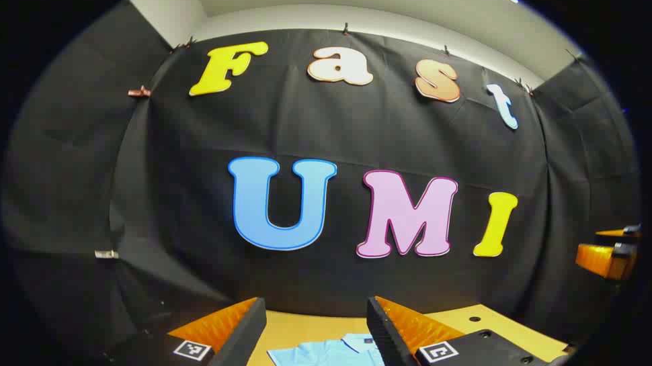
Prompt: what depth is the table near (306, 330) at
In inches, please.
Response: 22.7in, roughly.

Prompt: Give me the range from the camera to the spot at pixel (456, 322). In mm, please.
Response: 557mm.

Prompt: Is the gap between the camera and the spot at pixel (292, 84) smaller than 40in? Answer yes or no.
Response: Yes

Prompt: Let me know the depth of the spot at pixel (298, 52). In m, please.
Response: The depth is 0.684m.

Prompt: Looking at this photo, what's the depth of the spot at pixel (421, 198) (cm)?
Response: Around 66.4cm.

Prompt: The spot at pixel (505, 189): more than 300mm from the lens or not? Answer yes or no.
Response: Yes

